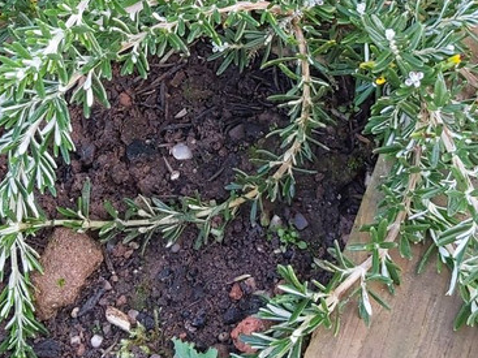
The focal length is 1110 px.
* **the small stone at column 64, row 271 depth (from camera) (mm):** 706
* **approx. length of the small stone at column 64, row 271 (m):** 0.06
